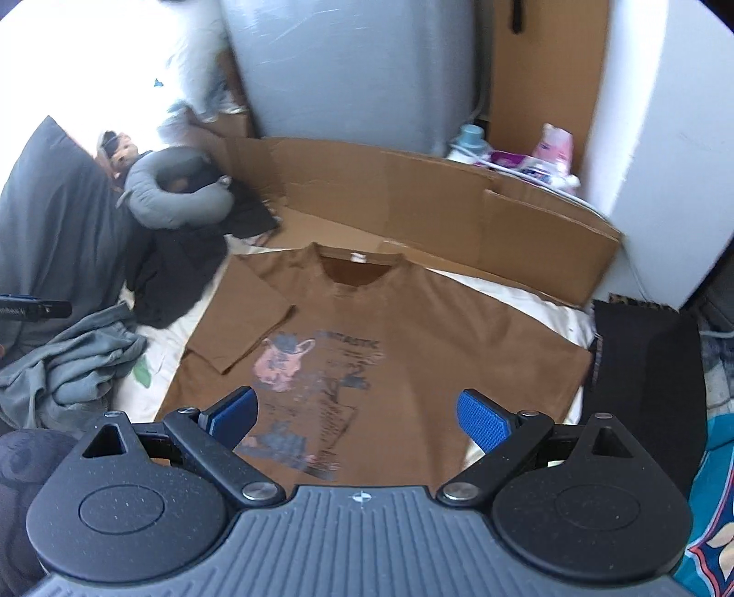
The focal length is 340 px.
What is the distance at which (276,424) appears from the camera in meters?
0.536

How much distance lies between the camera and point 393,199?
67.8 cm

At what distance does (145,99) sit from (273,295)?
0.618 metres

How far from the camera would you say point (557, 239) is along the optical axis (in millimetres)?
496

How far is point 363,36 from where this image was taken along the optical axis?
0.453 meters

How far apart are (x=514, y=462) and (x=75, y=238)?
888 mm

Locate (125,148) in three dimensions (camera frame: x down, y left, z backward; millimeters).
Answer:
(-416, 605, -655)

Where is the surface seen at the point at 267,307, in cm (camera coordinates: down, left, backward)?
(-0.9, 18.8, -66.4)

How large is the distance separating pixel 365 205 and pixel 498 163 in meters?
0.306

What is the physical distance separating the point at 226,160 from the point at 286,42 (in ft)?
1.247

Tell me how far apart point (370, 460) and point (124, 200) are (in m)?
0.756

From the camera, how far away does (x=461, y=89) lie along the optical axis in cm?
61.4

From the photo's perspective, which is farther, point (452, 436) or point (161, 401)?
point (161, 401)

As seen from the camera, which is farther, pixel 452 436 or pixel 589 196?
pixel 589 196

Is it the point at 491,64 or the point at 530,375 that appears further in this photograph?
the point at 491,64

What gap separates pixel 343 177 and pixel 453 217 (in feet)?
0.826

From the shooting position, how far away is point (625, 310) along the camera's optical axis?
0.470 metres

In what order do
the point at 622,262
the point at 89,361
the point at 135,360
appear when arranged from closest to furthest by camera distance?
the point at 622,262, the point at 89,361, the point at 135,360

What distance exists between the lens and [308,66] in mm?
539

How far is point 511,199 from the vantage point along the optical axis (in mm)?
487

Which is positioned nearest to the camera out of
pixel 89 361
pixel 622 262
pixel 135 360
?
pixel 622 262

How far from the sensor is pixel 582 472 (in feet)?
0.185

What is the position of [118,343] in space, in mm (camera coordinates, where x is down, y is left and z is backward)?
(65, 504, -583)
